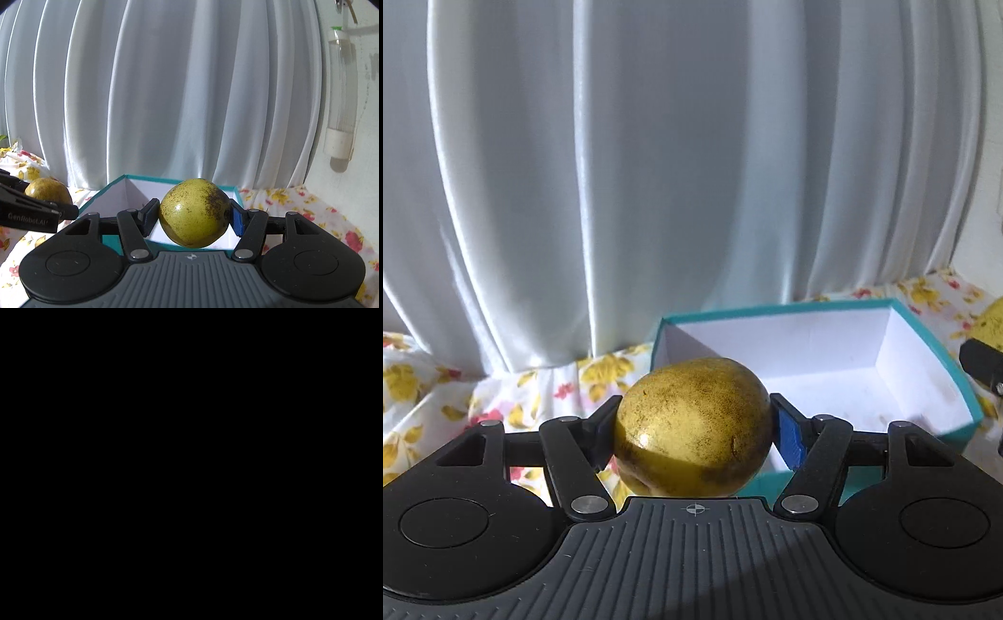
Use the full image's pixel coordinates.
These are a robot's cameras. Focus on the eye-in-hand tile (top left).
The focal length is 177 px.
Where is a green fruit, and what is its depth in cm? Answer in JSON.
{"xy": [195, 213], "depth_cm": 10.5}
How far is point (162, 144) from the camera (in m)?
0.519
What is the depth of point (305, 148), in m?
0.543
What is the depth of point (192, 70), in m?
0.446
